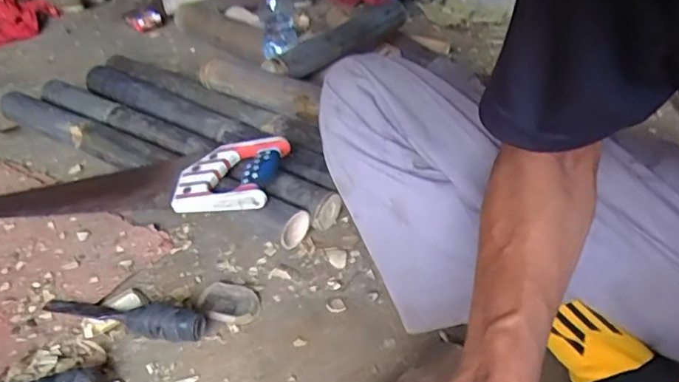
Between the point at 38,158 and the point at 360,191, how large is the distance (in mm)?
635

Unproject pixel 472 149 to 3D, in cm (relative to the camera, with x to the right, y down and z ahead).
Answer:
(10.9, -3.4, 47.3)

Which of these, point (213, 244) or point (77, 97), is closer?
point (213, 244)

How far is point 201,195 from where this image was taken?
2.312ft

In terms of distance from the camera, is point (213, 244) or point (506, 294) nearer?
point (506, 294)

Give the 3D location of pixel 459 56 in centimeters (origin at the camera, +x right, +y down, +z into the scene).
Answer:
(23.4, -26.5, 113.3)

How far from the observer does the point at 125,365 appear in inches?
22.50

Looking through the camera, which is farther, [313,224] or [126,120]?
[126,120]

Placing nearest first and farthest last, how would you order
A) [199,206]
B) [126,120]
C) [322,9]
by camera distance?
[199,206], [126,120], [322,9]

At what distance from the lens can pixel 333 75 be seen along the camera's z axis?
513 millimetres

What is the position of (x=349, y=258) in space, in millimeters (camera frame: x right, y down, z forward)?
(12, 86, 706)

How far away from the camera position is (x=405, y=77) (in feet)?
1.624

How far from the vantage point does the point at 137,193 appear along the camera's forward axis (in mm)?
737

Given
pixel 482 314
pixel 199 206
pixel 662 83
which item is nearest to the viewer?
pixel 662 83

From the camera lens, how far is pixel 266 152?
74.1 cm

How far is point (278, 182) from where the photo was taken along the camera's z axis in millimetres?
742

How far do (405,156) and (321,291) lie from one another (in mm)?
243

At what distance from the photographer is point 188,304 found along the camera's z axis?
64.1cm

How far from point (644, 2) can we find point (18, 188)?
32.75 inches

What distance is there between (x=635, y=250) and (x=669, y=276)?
0.029m

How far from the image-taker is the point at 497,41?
3.880ft

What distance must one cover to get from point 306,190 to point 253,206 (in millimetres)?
79

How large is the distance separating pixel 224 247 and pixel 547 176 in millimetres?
453
